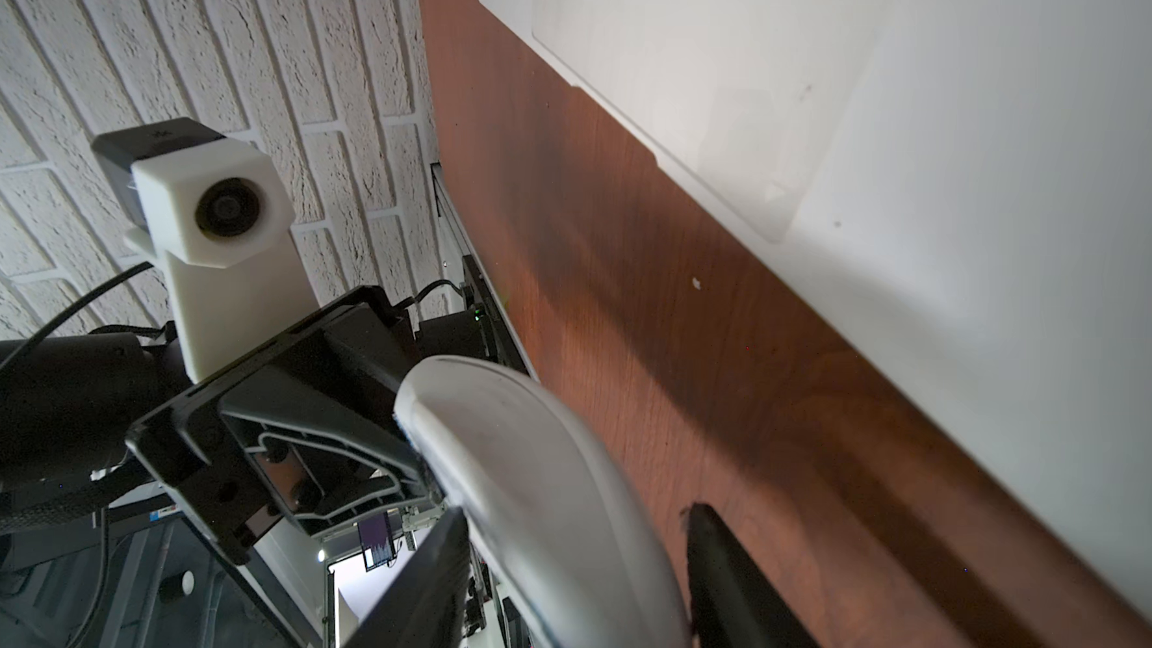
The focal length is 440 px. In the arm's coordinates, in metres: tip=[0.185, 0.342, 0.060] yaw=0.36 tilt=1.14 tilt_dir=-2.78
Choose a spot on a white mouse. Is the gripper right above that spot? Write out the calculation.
White mouse: at (538, 494)
Where the gripper would land: (761, 455)
Offset right in the image ≈ -0.002 m
Offset up in the image ≈ 0.014 m, after correcting for the viewing angle (in raw pixels, the point is below the landing spot)
Image right, in the arm's axes = (cos(yaw), sin(yaw)) = (cos(0.36), sin(0.36)) = (0.936, 0.352)
Image up, in the arm's axes = (-sin(yaw), cos(yaw)) = (-0.352, 0.936)
Move = offset right × image right + offset up × image up = -0.002 × (0.936, 0.352) + 0.014 × (-0.352, 0.936) = (-0.007, 0.012) m
Goal = tip + move = (0.185, 0.342) + (-0.007, 0.012) = (0.178, 0.354) m
Distance to move = √((-0.007)² + 0.012²) = 0.014 m
Lined up (within 0.02 m)? 0.014 < 0.02, so yes
